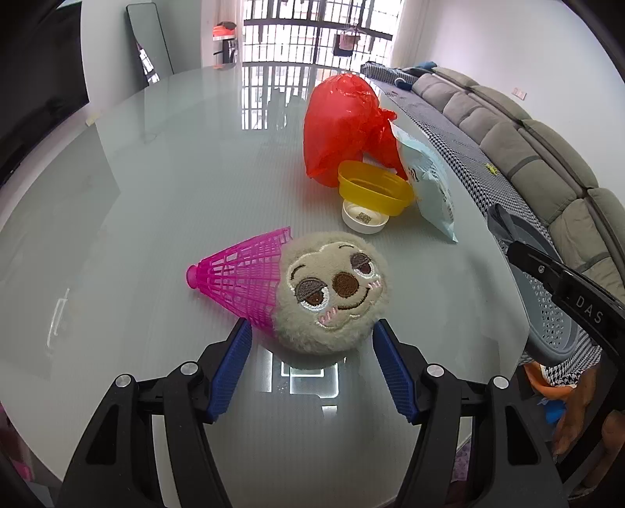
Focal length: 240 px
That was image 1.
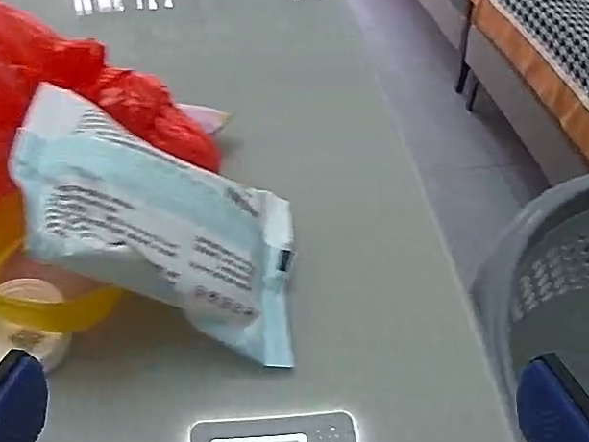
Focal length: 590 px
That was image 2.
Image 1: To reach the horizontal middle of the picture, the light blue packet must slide left.
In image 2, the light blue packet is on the left.
